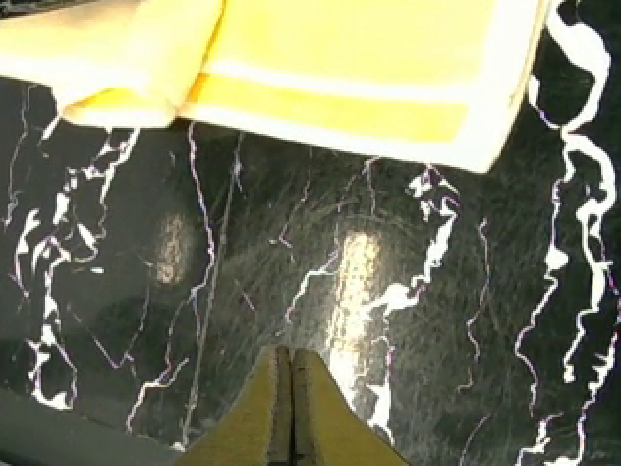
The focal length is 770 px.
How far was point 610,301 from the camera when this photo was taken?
248 millimetres

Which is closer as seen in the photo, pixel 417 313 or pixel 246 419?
pixel 246 419

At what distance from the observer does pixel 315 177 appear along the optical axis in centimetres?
29.4

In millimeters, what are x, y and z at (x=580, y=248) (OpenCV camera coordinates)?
(88, 5, 253)

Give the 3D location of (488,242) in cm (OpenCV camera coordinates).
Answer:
(6.1, 0.4, 26.5)

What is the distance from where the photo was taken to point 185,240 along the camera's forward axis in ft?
1.036

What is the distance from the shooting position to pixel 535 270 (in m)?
0.258

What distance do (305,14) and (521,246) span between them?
118mm

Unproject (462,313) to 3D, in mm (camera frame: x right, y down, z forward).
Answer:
(53, 28, 267)

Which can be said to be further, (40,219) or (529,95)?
(40,219)

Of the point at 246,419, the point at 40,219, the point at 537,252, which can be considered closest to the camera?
the point at 246,419

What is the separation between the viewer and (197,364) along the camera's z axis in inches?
12.17

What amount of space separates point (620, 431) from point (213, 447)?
189 millimetres

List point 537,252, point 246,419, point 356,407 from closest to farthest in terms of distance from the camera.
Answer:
1. point 246,419
2. point 537,252
3. point 356,407

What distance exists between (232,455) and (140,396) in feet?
0.787

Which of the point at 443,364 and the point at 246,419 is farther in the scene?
the point at 443,364

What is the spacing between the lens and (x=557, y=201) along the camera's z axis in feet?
0.843

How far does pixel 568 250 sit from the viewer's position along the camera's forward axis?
10.01 inches

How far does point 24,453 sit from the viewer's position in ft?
1.134

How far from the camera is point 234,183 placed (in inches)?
12.15

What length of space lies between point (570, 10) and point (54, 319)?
0.245m

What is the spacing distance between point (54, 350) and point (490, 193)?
0.203 meters

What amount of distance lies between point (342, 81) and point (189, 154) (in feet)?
0.240
